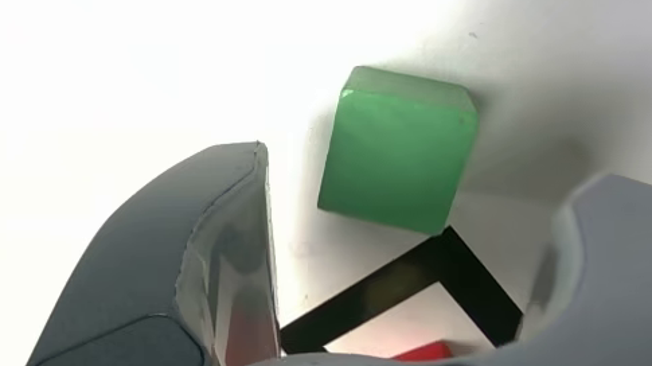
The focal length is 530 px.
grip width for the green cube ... 3.9 cm
